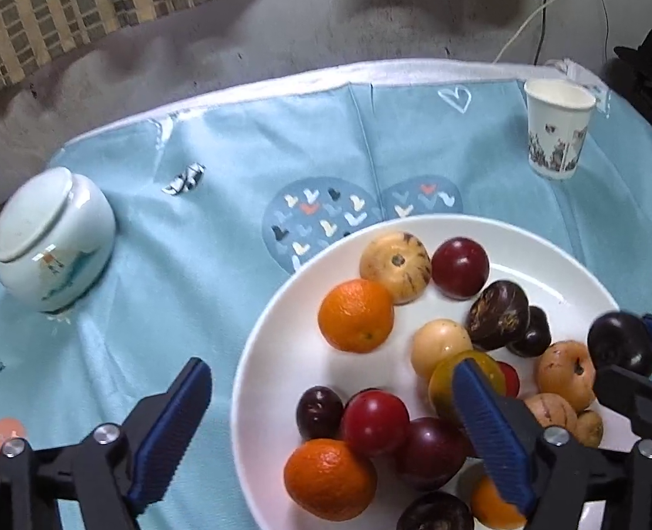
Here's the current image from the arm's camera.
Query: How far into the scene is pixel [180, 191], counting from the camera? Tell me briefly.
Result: 33.1 cm.
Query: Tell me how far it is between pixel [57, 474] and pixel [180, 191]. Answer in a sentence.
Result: It's about 31.0 cm.
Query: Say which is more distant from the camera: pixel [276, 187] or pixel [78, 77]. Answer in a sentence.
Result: I think pixel [78, 77].
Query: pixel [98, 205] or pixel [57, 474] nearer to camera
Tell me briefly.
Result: Pixel [57, 474], by the look of it.
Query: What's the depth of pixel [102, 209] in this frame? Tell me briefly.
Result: Roughly 28.3 cm from the viewpoint.
